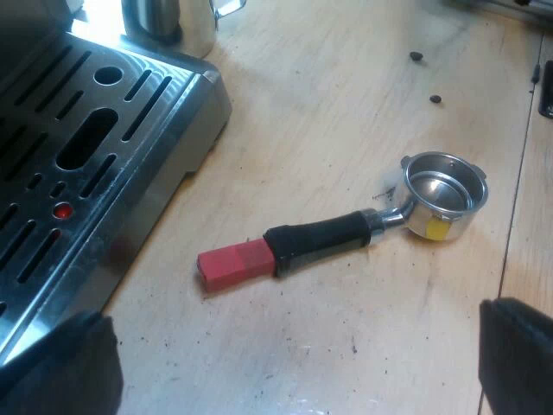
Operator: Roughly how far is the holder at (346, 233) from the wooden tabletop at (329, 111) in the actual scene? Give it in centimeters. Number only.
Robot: 14.2
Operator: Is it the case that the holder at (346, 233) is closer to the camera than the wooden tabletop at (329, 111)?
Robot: Yep
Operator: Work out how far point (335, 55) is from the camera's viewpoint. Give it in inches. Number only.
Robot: 19.5
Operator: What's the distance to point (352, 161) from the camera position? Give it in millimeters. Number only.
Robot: 423
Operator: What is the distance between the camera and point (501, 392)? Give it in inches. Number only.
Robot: 4.4
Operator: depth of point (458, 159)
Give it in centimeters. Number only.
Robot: 38.2
